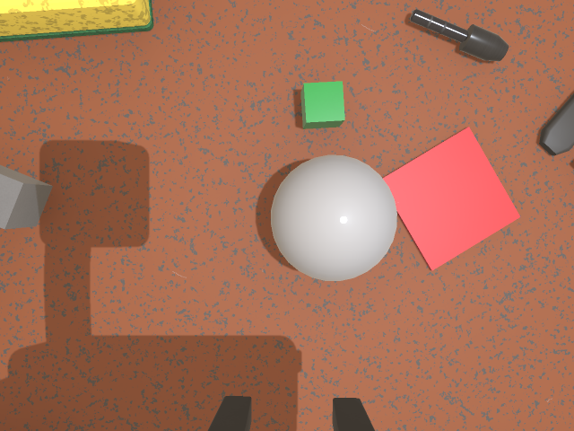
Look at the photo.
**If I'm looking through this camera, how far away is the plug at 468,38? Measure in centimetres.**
22.6 cm

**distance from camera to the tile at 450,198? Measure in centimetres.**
23.5 cm

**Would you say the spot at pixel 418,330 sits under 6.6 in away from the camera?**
no

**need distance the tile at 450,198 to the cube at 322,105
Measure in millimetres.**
83 mm

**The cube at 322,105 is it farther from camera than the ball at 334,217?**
yes

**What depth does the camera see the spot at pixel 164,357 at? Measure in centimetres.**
23.3 cm

